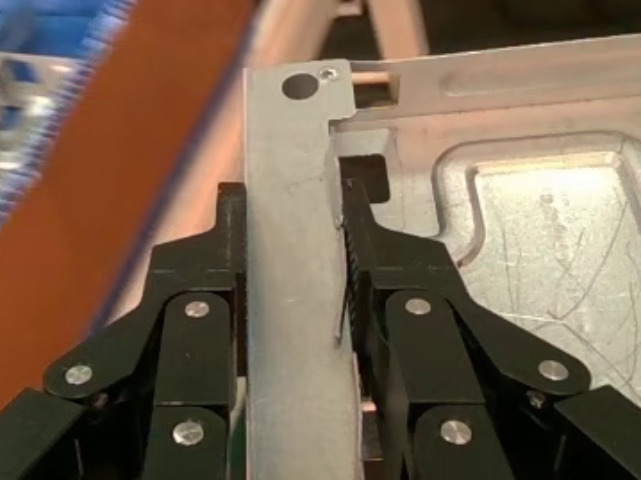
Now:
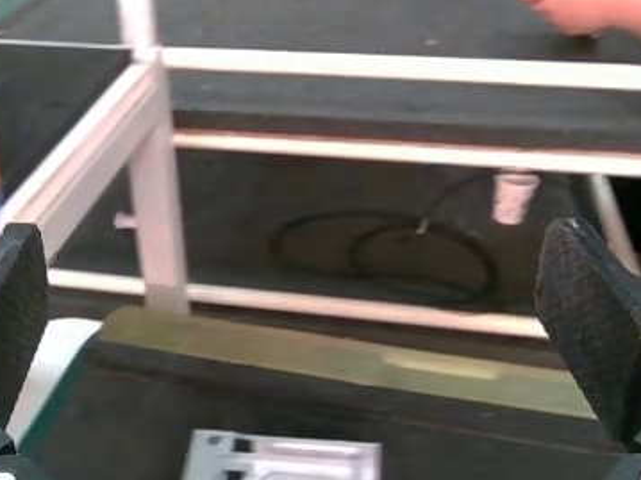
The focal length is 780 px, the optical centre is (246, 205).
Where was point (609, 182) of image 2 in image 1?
out of view
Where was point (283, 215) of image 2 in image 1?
out of view
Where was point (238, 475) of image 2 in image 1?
hidden
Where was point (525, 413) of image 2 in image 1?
out of view
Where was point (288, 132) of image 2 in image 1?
out of view
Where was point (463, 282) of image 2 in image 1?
out of view
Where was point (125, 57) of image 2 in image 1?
out of view
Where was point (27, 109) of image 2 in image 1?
out of view
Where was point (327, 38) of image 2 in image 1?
out of view
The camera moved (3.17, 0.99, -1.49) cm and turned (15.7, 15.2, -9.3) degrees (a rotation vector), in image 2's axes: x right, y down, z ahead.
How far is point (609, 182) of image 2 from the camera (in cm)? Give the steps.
In image 1: out of view, so can't triangulate
Depth: about 137.8 cm
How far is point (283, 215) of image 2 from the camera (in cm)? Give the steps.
In image 1: out of view, so can't triangulate
Depth: about 143.5 cm
